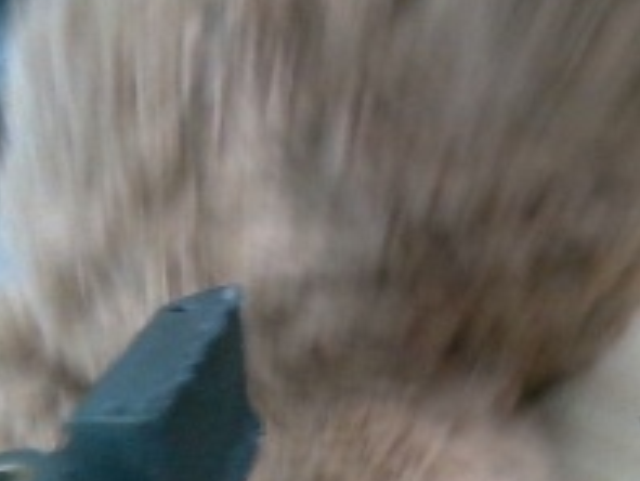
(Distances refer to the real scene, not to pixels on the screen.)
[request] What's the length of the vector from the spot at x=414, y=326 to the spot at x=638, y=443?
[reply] ~5.8 centimetres
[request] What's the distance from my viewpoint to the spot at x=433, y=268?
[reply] ~12.8 centimetres
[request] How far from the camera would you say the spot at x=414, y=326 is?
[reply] ~13.5 centimetres
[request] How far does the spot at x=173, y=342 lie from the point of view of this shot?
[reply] ~8.5 centimetres
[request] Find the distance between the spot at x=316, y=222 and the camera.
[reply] ~12.3 centimetres
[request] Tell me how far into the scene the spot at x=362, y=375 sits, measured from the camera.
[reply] ~13.0 centimetres
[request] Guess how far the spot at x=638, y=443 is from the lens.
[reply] ~14.4 centimetres
